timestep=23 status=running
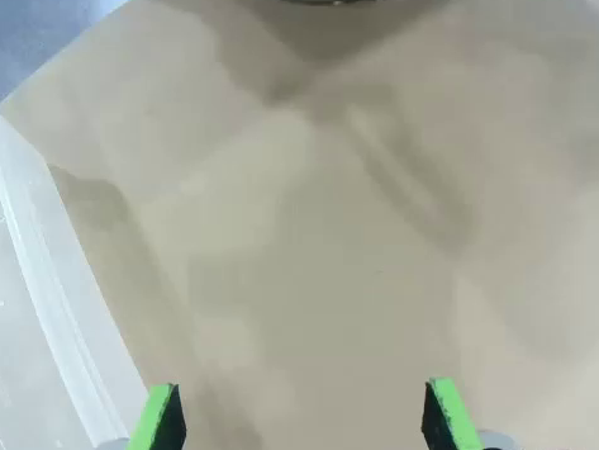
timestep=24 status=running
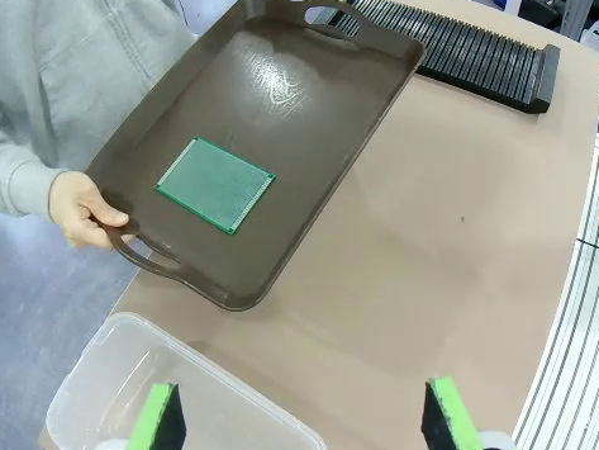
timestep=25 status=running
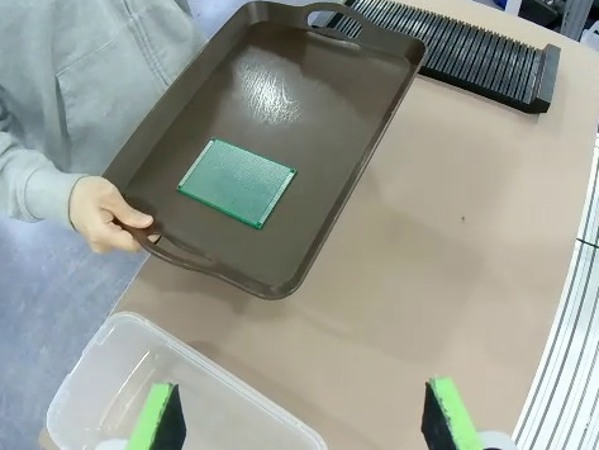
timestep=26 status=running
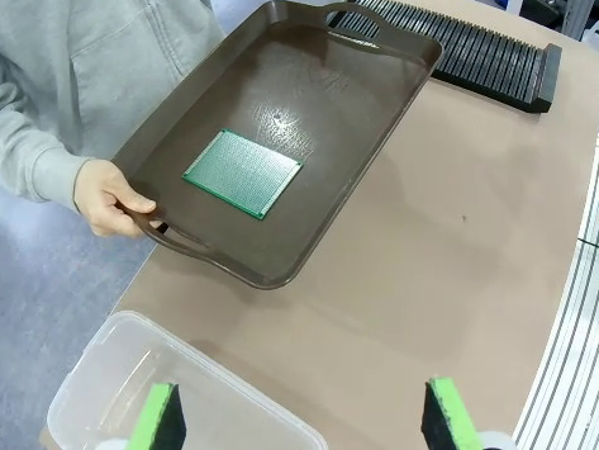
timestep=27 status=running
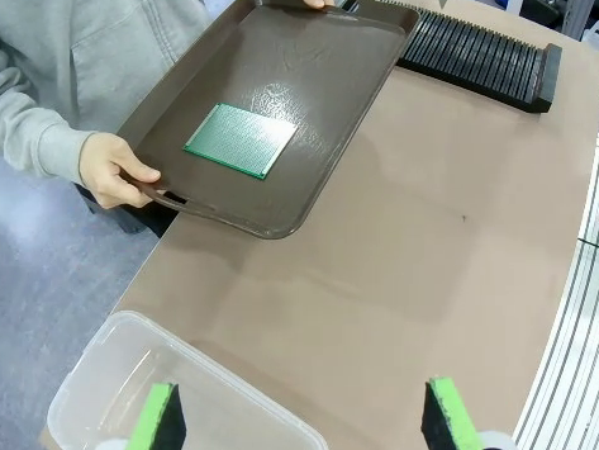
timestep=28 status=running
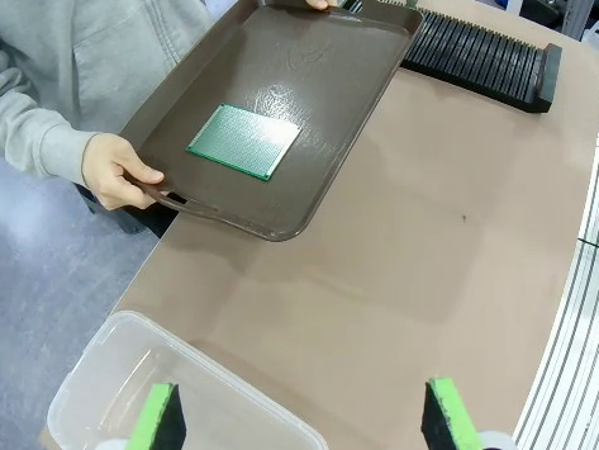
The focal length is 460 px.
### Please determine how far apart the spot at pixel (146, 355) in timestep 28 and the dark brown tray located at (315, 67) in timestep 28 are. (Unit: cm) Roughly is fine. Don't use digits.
Forty-seven centimetres.

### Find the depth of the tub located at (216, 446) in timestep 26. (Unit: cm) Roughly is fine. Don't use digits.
Fifty-five centimetres.

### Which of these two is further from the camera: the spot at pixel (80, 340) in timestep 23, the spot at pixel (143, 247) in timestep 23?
The spot at pixel (143, 247) in timestep 23.

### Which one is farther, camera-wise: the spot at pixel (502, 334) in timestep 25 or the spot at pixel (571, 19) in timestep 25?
The spot at pixel (571, 19) in timestep 25.

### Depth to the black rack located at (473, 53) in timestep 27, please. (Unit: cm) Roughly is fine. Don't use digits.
Eighty centimetres.

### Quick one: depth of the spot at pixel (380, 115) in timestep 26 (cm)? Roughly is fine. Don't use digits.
Fifty-six centimetres.

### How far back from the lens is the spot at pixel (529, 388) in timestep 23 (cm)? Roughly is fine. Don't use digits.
Twenty-three centimetres.

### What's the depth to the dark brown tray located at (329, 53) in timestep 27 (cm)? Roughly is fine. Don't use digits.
Sixty-one centimetres.

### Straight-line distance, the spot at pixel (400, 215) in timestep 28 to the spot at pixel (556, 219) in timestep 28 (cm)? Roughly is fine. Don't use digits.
Twenty-six centimetres.

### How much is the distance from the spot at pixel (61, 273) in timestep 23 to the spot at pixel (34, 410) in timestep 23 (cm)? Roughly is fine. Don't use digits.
Thirteen centimetres.

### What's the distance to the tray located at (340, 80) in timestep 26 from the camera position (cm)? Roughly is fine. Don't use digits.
Sixty centimetres.

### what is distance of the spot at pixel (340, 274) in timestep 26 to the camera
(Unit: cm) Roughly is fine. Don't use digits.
Sixty-five centimetres.

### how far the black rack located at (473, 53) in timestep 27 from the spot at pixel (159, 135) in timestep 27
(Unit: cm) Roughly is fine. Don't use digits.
Sixty centimetres.

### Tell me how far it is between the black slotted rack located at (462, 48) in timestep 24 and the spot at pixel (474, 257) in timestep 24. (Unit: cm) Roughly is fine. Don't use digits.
Forty-four centimetres.

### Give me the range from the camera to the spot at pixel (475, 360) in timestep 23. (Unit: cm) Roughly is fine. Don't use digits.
Twenty-four centimetres.

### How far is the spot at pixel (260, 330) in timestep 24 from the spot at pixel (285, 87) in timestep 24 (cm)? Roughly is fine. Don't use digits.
Thirty-four centimetres.

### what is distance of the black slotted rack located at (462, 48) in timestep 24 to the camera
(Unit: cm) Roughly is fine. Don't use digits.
Eighty-two centimetres.

